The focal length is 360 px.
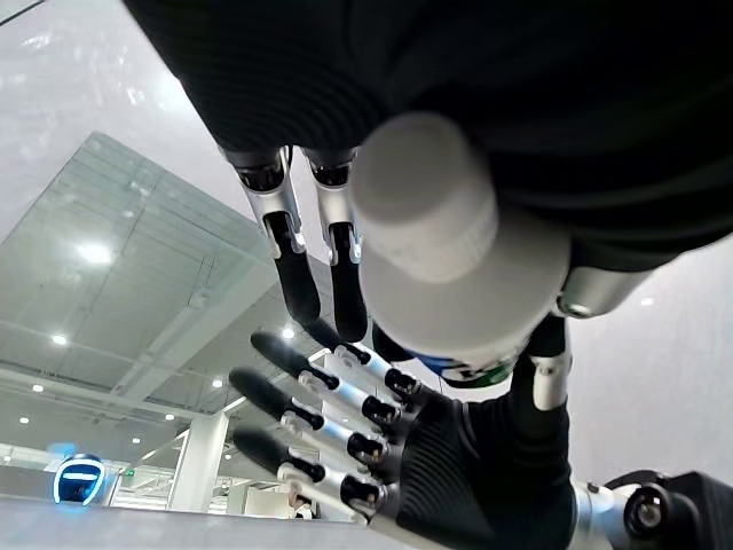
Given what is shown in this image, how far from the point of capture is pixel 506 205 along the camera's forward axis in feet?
0.21

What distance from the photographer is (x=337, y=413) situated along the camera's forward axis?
22.5cm

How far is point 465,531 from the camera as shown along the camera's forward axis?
198mm

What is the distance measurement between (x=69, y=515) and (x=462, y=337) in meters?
0.54

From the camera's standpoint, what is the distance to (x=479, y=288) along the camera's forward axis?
66 millimetres

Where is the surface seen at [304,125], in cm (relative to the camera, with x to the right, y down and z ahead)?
(-1.4, -3.4, 7.0)

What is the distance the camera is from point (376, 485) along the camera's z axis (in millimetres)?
201

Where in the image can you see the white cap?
[442, 218]

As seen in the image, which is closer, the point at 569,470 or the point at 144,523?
the point at 569,470

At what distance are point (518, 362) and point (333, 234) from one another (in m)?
0.11

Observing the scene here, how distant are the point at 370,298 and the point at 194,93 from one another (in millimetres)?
50

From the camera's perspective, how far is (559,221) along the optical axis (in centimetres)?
5.7

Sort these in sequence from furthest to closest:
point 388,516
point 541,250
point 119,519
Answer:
point 119,519
point 388,516
point 541,250

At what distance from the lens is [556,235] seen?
0.06 meters

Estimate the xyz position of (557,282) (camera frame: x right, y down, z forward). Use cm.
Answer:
(3.2, -0.3, 6.2)

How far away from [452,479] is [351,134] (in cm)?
19.6

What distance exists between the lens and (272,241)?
0.14 m

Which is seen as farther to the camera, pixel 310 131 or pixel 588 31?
pixel 310 131
